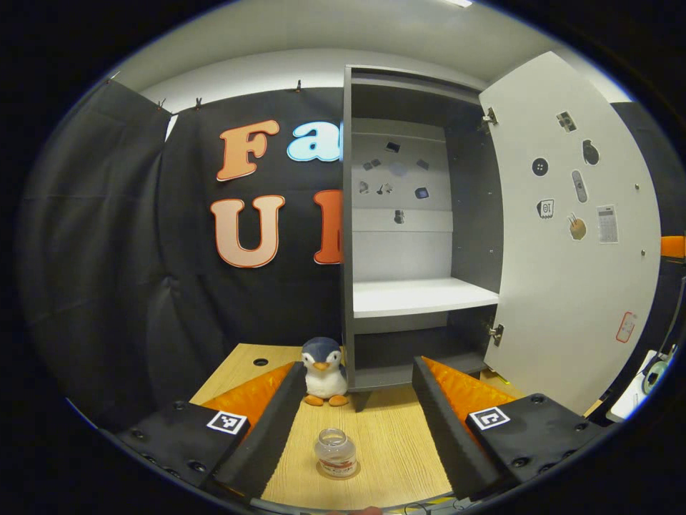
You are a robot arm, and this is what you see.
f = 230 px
**Not the pixel distance, the real one: how far is point [404, 232] from point [482, 327], in centimeters? Roughly is fine. Digits only.**
39

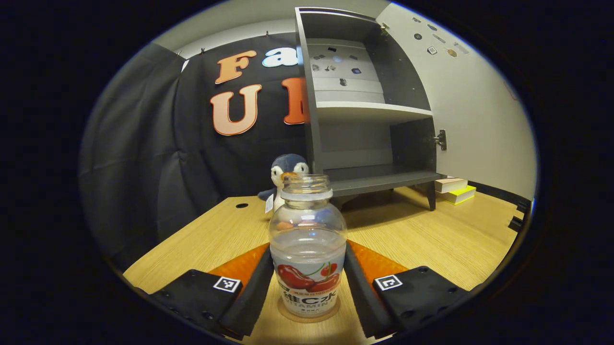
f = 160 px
**Not the pixel distance, the real one: how far is point [190, 220] from point [429, 120], in centimeters? Roughly is fine. Digits only.**
118

